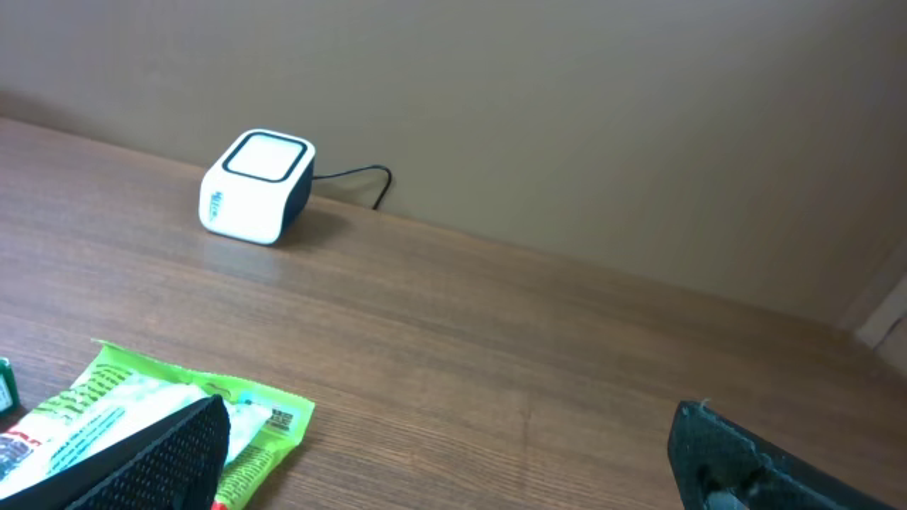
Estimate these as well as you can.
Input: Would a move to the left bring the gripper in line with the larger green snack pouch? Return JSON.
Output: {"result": true}
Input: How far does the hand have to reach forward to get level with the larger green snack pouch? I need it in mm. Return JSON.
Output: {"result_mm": 122}
